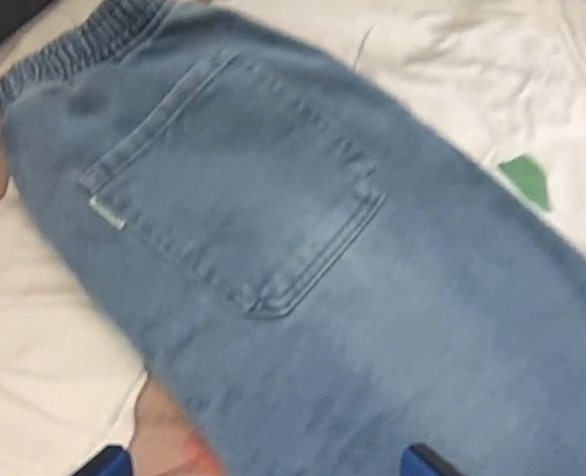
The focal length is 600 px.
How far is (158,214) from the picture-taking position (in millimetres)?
363

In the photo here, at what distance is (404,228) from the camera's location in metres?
0.391

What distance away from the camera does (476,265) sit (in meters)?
0.394

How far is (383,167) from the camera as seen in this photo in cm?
39.7

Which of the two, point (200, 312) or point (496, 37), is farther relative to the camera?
point (496, 37)

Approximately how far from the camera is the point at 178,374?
32.9 cm

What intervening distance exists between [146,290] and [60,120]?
0.434ft

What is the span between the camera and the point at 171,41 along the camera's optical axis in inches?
15.82

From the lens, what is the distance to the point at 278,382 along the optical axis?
13.17 inches

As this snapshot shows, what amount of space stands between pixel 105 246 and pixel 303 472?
180 mm

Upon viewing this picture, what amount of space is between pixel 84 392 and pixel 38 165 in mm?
150

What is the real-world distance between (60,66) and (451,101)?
30.3 centimetres

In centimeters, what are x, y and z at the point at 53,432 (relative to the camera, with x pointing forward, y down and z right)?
(31.5, 11.2, -14.1)

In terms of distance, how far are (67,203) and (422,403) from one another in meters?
0.255

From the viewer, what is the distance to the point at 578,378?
0.372 m

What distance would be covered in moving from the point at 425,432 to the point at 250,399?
0.108m

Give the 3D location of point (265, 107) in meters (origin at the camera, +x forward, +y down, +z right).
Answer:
(0.391, -0.088, -0.018)

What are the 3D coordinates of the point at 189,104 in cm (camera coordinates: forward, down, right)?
(38.5, -9.0, -6.8)

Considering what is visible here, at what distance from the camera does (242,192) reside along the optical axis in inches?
14.74

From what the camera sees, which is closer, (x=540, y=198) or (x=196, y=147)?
(x=196, y=147)
